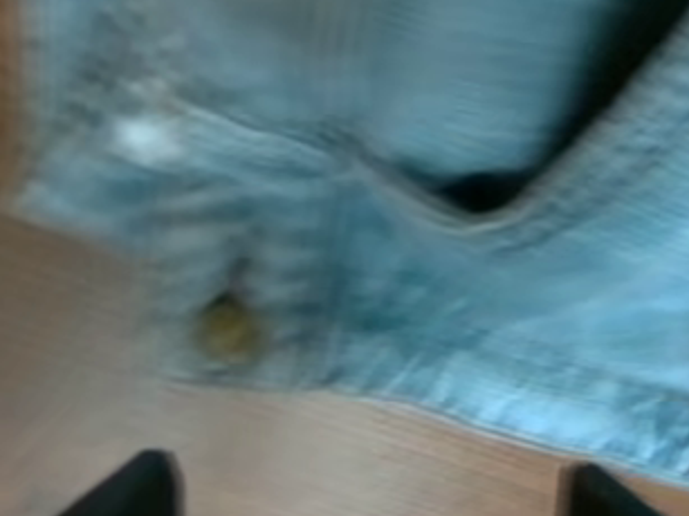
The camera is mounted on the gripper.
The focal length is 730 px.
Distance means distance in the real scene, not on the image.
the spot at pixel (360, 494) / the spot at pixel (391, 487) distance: 1.1 centimeters
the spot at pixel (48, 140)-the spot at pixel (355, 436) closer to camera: the spot at pixel (48, 140)
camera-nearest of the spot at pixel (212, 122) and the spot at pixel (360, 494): the spot at pixel (212, 122)
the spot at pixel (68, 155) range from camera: 20.1 centimeters
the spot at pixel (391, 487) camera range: 24.1 centimeters
